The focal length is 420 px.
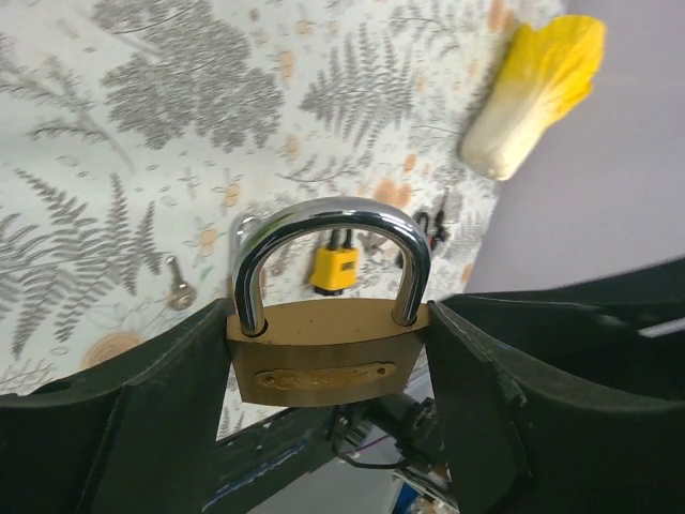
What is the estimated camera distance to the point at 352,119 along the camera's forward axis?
359 mm

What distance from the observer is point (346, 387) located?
0.488 feet

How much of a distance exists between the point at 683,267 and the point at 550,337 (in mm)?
56

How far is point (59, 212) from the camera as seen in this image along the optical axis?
21.1 centimetres

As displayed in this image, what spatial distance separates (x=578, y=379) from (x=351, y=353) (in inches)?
2.68

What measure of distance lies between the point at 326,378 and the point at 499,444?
0.073 metres

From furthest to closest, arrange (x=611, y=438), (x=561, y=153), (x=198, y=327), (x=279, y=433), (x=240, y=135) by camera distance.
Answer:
1. (x=561, y=153)
2. (x=279, y=433)
3. (x=240, y=135)
4. (x=198, y=327)
5. (x=611, y=438)

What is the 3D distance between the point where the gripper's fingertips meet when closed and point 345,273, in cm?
23.7

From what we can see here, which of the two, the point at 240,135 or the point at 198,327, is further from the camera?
the point at 240,135

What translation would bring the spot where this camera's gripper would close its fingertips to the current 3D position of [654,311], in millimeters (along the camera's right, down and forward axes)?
(123, 1, 8)

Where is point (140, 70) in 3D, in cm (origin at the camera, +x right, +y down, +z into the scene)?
(-10.0, -9.9, 21.6)

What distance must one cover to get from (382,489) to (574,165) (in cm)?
71.9

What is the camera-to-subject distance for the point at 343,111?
0.347 metres

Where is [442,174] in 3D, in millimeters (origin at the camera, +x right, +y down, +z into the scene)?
(137, -110, 529)

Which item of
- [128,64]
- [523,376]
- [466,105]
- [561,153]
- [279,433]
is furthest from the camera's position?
[561,153]

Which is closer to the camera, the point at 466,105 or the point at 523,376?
the point at 523,376

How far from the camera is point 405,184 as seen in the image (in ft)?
1.530

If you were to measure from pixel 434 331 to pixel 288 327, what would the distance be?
1.79 inches

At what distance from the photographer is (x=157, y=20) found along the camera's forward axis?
0.213 metres

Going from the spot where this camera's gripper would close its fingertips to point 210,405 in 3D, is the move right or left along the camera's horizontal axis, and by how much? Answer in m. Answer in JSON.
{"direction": "left", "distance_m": 0.031}

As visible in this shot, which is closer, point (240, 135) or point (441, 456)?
point (240, 135)

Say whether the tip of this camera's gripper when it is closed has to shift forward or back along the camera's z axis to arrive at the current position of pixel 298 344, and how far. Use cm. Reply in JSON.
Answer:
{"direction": "back", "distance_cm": 2.1}

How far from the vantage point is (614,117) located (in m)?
0.652

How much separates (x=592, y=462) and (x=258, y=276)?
8.3 centimetres

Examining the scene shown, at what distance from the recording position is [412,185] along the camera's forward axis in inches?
18.91

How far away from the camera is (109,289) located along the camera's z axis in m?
0.247

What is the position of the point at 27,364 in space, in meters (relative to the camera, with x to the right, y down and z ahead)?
(-0.167, 0.057, 0.226)
